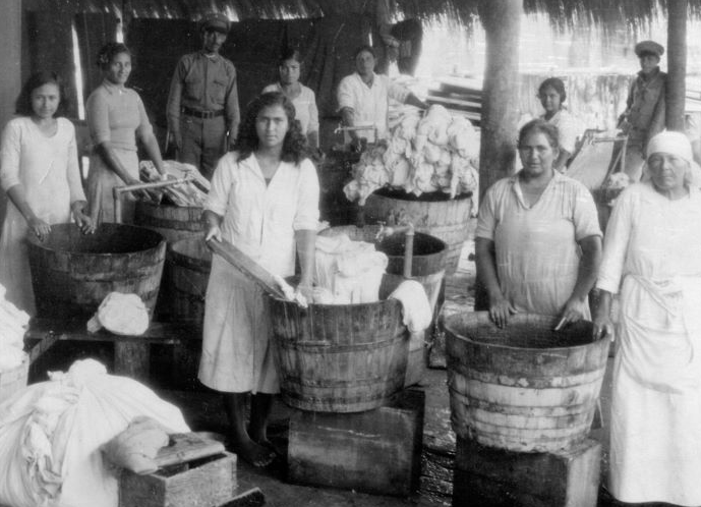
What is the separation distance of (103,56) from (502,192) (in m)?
3.45

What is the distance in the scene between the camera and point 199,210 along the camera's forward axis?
7.07 meters

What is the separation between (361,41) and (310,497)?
7.91m

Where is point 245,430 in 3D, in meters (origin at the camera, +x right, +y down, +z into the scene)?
(-0.58, 0.97, 5.51)

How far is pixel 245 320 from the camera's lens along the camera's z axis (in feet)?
17.1

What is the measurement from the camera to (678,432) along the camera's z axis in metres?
4.52

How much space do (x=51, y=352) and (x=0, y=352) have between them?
58.1 inches

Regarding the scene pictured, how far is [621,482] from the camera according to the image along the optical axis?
4.60m

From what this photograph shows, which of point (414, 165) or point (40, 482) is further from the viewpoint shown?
point (414, 165)

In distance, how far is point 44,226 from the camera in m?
6.01

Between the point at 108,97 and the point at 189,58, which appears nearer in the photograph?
the point at 108,97

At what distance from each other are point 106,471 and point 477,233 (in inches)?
86.7

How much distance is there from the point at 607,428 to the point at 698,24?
6.09 metres

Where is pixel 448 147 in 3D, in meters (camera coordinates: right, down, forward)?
(0.74, -0.80, 7.49)

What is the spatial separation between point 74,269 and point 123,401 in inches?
61.0

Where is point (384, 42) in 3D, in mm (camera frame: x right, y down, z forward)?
(382, -2403, 11282)

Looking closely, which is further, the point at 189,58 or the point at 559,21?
the point at 559,21

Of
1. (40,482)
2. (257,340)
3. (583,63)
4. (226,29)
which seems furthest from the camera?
(583,63)

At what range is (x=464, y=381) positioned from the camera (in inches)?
174

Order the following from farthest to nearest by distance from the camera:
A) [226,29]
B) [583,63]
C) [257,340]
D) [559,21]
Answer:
[583,63], [559,21], [226,29], [257,340]

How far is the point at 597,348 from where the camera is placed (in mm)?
4356

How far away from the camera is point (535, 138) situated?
4.91 meters

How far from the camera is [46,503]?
4.27 metres
